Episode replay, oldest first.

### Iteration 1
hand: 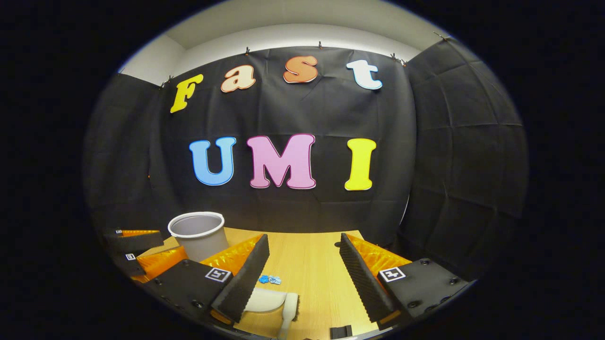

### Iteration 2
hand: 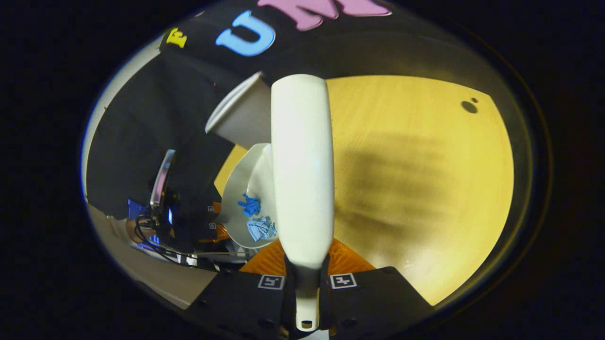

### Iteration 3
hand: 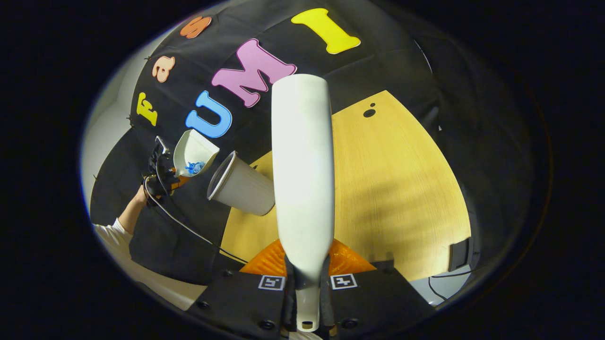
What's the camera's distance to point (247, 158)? 93.6 cm
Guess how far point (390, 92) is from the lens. 55.3 cm
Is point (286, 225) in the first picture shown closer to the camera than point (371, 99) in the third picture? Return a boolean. false
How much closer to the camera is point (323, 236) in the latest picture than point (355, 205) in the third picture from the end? 70.6 cm
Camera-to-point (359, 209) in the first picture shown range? 80.0 cm
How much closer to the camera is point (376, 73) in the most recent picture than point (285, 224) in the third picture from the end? 33.5 cm
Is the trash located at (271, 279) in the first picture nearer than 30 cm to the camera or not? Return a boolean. false
